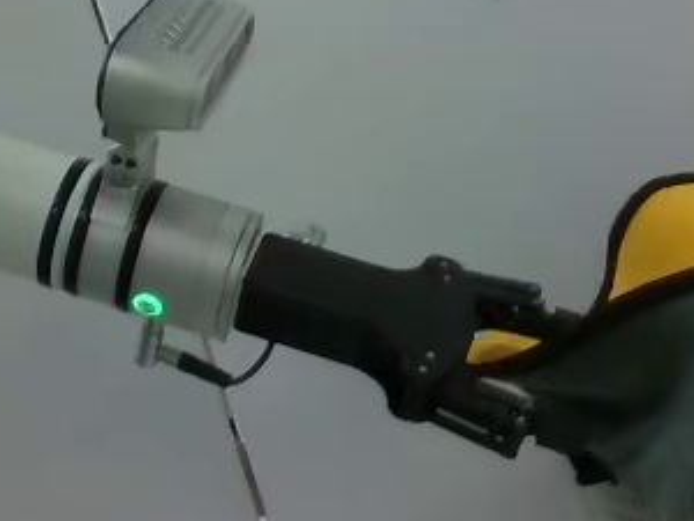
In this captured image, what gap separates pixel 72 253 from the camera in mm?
548

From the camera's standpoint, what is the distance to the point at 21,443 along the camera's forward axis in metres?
0.758

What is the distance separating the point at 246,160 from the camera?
788mm

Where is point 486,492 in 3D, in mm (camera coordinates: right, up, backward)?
(79, -131, -814)

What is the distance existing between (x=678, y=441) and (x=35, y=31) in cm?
41.7

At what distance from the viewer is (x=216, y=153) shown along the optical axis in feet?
2.572

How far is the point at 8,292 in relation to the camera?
0.759 meters

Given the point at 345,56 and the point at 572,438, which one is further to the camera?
the point at 345,56

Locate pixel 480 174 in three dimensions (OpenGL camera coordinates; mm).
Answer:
(77, 50, -815)

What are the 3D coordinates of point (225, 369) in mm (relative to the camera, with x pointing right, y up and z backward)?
(-67, -60, -780)

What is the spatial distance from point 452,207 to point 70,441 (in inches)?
9.91

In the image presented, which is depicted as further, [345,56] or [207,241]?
[345,56]

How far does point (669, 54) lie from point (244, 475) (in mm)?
351

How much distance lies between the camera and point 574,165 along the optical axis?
82.7 cm

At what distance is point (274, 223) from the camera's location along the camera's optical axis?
2.594ft

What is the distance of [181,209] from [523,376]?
5.96 inches

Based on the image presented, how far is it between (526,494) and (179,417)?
203 mm

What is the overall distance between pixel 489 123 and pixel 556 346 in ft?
0.915

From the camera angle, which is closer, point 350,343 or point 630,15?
point 350,343

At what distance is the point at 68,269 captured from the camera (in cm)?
55.1

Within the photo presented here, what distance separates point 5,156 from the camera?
0.552 metres
